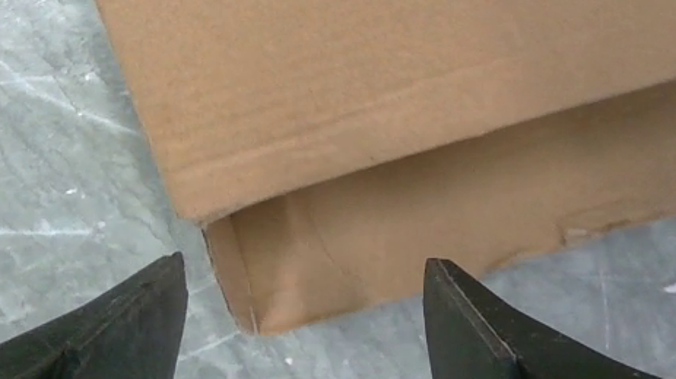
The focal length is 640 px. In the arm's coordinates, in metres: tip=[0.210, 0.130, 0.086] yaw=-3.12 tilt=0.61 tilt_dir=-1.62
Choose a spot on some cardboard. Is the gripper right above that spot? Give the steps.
Cardboard: pixel (415, 21)
Going straight down, the gripper lands at: (303, 190)
Offset right in the image ≈ 0.026 m
Offset up in the image ≈ 0.056 m
Image right, in the arm's axes = (cos(yaw), sin(yaw)) = (cos(-3.12), sin(-3.12)) = (-1.000, -0.022)
Image up, in the arm's axes = (-sin(yaw), cos(yaw)) = (0.022, -1.000)
Move = offset right × image right + offset up × image up = 0.026 × (-1.000, -0.022) + 0.056 × (0.022, -1.000) = (-0.025, -0.057) m
Target = tip + move = (0.210, 0.130) + (-0.025, -0.057) = (0.185, 0.073) m
Distance to move = √((-0.025)² + (-0.057)²) = 0.062 m
Lined up (within 0.02 m)? 0.062 ≥ 0.02, so no
